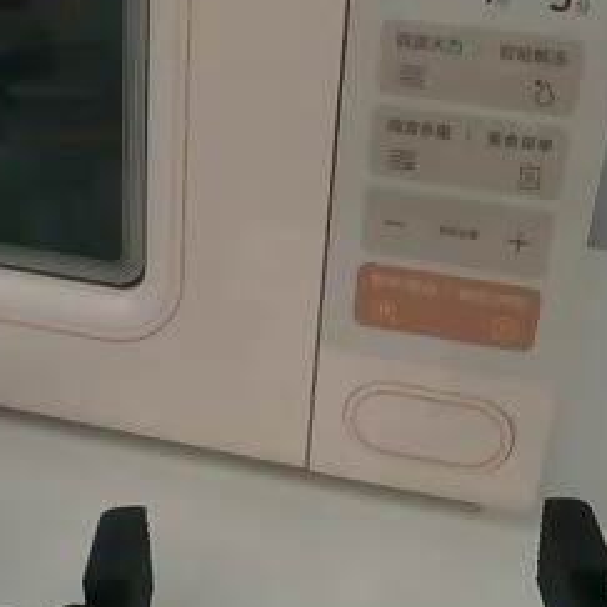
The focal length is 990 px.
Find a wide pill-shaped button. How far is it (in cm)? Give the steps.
Position in the image: (430, 425)
Opposite edges: (343, 411), (513, 440)
Span in the image = sqrt((513 - 343)^2 + (440 - 411)^2) = 172 px
Physical span: about 5.8 cm
Distance = focal length * physical span / span in the image = 990 * 5.8 / 172 = 33.4 cm
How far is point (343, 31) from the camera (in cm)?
29.5
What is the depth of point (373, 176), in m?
0.31
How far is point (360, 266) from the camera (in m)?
0.32
